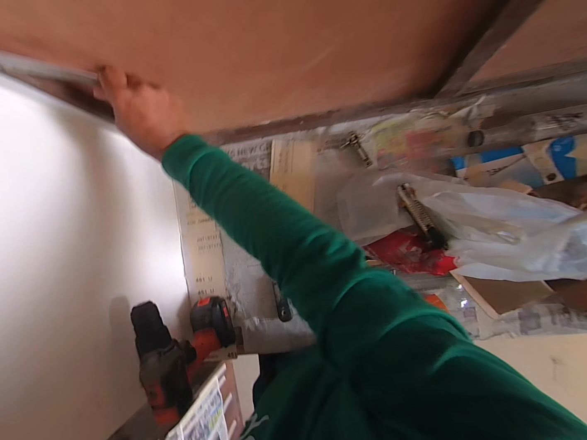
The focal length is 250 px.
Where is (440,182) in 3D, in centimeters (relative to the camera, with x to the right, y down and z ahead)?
(25.1, -6.4, 43.5)

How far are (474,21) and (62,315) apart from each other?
667 mm

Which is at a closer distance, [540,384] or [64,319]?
[64,319]

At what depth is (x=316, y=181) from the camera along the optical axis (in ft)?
1.886

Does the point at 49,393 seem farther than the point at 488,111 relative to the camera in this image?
No

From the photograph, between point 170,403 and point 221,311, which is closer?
point 170,403

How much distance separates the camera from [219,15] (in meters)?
0.272

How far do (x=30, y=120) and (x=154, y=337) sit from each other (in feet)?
1.135

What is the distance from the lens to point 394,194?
0.449m

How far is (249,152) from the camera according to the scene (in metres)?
0.599

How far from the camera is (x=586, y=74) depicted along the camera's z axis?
1.675ft

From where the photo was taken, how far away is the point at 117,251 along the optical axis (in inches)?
17.76

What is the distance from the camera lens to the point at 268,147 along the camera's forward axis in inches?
23.28

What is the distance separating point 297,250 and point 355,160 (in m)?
0.363

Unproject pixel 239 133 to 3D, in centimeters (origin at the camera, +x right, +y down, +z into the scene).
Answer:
(-12.1, -19.3, 56.6)

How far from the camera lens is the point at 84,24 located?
264 mm

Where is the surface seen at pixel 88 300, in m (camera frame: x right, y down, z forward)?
(-0.316, 0.123, 0.391)

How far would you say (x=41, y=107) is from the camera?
34.3cm

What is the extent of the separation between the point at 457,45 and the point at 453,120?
0.679 feet

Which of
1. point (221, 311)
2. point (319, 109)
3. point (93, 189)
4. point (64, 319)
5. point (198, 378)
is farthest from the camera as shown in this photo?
point (198, 378)

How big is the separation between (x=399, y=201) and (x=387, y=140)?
0.172 metres

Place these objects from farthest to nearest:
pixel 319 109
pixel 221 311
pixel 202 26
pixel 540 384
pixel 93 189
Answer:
pixel 540 384, pixel 221 311, pixel 319 109, pixel 93 189, pixel 202 26

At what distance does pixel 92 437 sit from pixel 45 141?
0.411m
